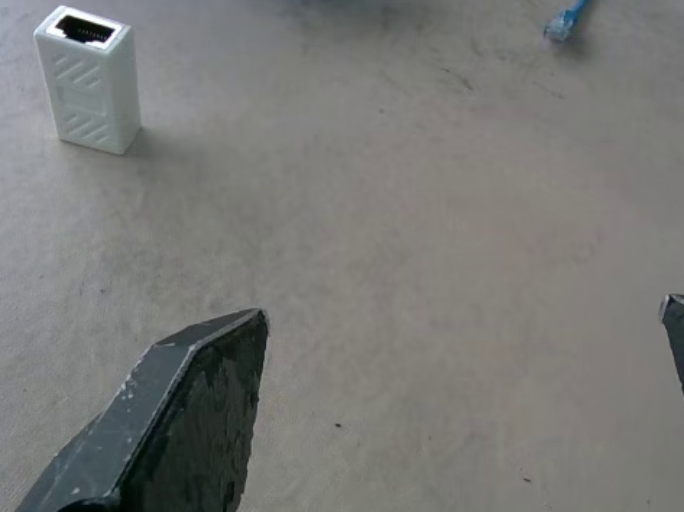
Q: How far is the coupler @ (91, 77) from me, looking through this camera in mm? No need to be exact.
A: ~170 millimetres
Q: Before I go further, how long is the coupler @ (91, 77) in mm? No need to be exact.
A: ~42 millimetres
